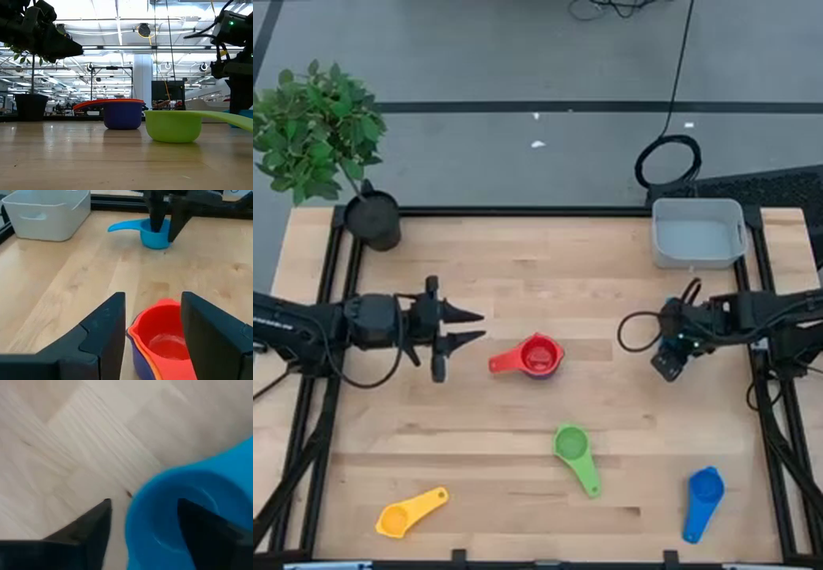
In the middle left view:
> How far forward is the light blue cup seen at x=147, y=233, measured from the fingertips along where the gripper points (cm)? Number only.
37.6
